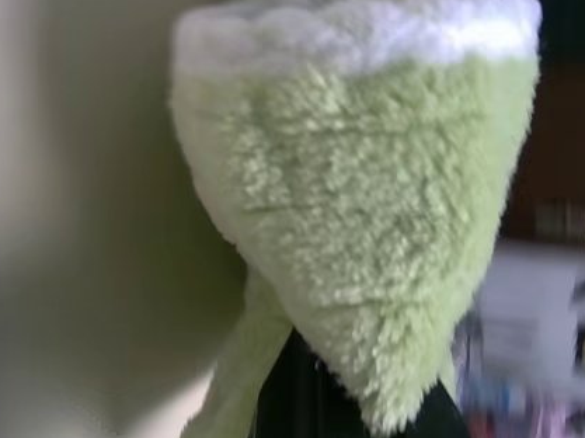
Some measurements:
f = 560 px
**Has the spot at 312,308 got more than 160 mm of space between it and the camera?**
no

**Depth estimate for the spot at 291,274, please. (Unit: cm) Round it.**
9 cm

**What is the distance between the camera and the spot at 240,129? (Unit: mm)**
93 mm

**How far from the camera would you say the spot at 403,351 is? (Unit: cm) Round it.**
9 cm

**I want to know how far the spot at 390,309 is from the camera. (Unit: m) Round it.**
0.09 m

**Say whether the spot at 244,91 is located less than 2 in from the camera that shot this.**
no

